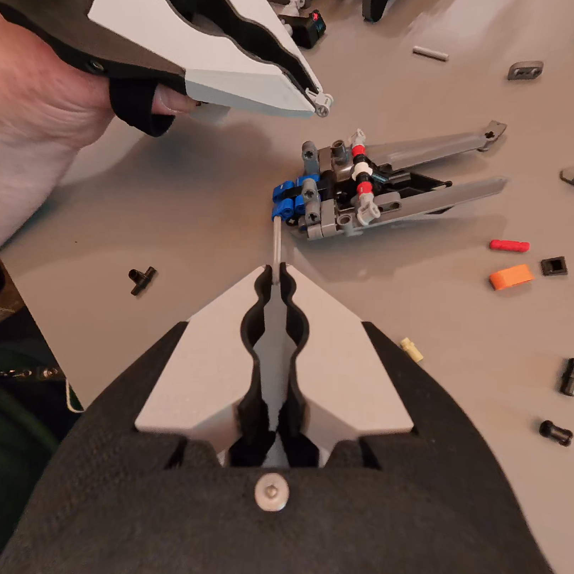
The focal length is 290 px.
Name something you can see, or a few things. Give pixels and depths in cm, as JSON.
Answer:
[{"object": "red pin", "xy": [509, 245], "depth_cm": 14.6}, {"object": "long light-grey axle", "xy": [277, 245], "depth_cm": 16.0}, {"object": "black T-connector", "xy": [142, 279], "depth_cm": 20.0}]

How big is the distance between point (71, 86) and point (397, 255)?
0.192 metres

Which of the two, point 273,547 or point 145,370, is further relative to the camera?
point 145,370

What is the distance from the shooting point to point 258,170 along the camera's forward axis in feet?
0.679

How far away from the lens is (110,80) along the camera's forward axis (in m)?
0.135

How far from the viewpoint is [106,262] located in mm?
222

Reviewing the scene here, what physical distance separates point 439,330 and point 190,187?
19.6 centimetres

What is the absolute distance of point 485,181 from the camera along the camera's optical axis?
0.139m

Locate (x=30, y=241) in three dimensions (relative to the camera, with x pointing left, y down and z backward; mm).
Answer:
(236, -41, -253)

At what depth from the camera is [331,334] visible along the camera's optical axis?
0.090 m

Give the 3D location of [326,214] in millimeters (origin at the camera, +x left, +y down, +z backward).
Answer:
(-20, -37, -150)

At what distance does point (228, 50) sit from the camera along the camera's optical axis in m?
0.131

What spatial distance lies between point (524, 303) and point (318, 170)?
0.124 metres

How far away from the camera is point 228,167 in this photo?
0.216 meters

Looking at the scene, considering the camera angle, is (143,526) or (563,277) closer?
(143,526)

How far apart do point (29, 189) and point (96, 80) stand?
0.135m

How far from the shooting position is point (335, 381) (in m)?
0.074

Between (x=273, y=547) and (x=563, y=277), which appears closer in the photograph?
(x=273, y=547)
